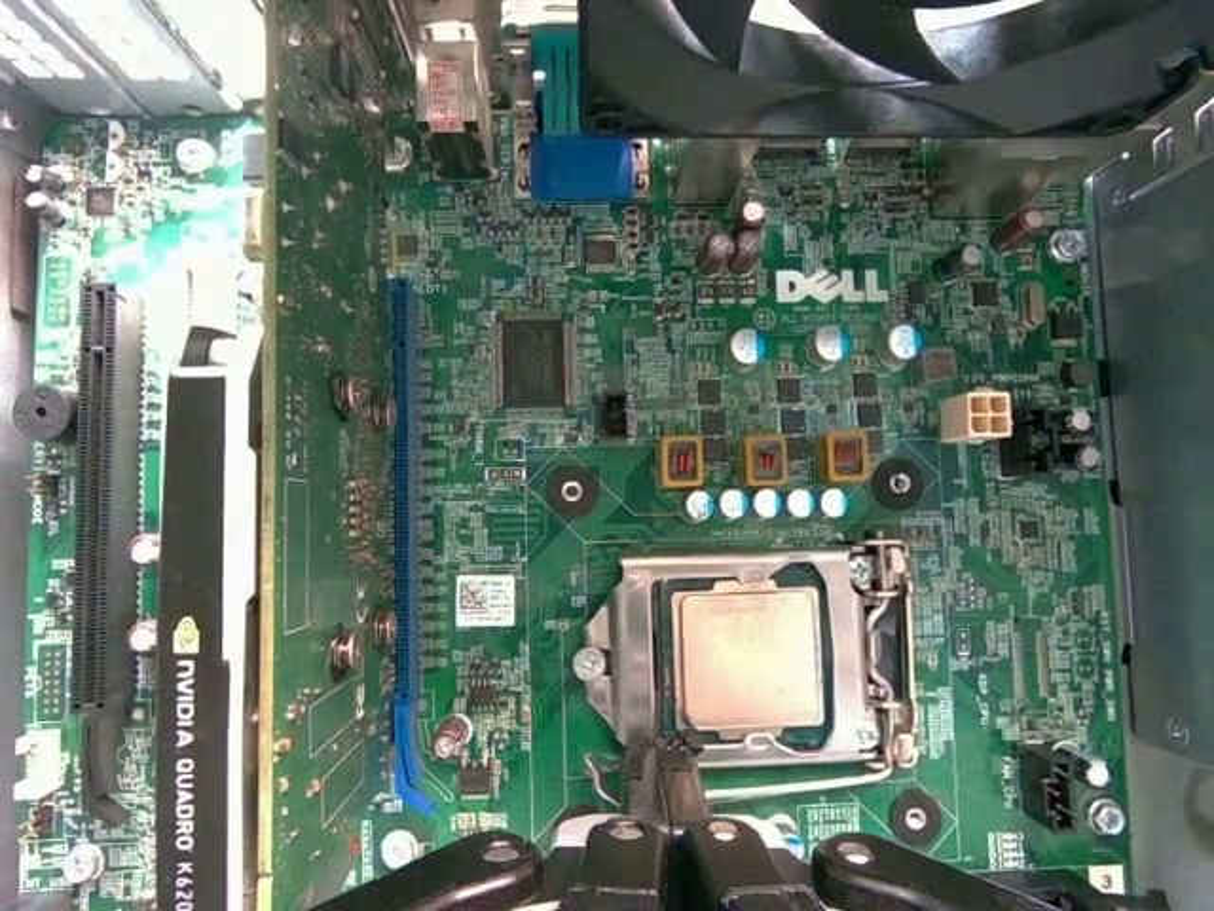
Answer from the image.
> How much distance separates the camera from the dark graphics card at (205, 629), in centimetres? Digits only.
10
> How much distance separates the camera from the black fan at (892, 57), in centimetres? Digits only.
12
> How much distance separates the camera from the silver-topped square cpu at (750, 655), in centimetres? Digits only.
16
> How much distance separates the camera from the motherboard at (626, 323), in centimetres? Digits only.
17
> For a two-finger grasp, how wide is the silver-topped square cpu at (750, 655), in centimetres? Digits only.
3
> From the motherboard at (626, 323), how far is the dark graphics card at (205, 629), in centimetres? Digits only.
11
